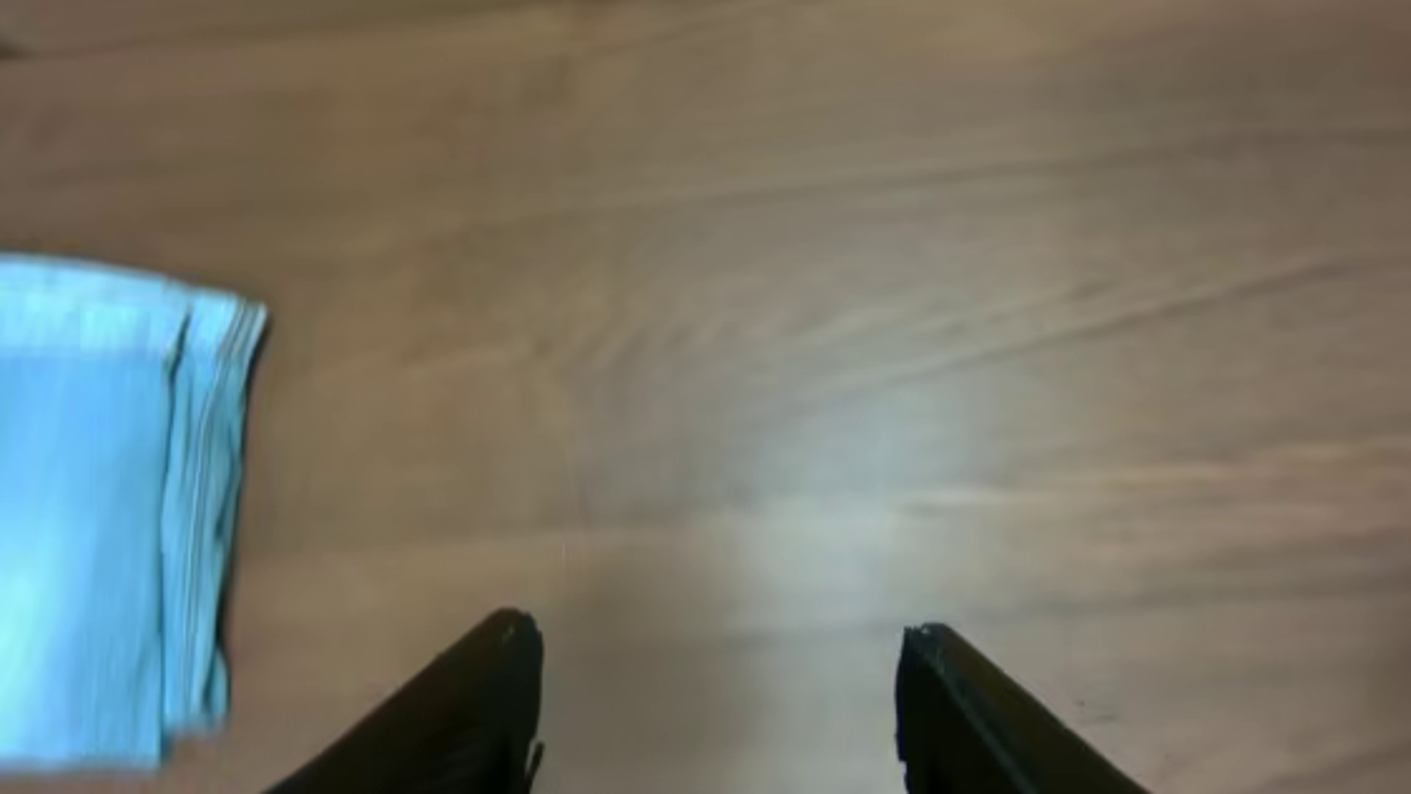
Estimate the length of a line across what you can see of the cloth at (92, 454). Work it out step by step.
Actual size ~ 28.5 cm
Edges: (92, 265), (92, 767)
Apparent size = 767 - 265 = 502 px
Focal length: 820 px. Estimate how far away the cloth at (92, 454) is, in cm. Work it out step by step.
Distance = focal length * actual size / apparent size = 820 * 28.5 / 502 = 46.6 cm
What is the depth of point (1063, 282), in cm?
53.4
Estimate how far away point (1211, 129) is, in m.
0.56
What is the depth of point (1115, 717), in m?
0.47
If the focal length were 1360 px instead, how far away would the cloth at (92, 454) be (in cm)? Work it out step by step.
Distance = focal length * actual size / apparent size = 1360 * 28.5 / 502 = 77.2 cm
